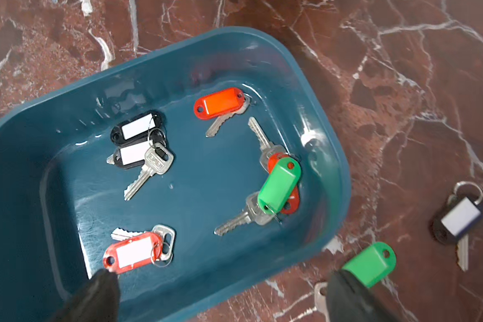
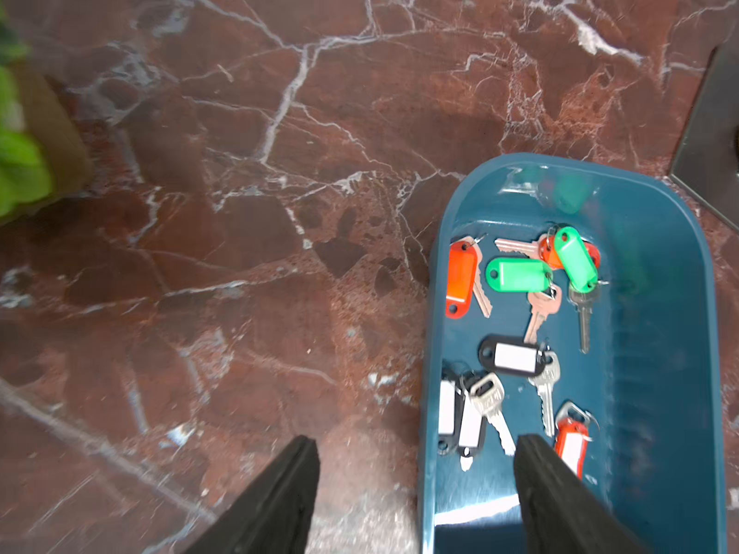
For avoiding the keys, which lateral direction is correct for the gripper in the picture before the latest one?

Right.

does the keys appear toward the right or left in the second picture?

Right.

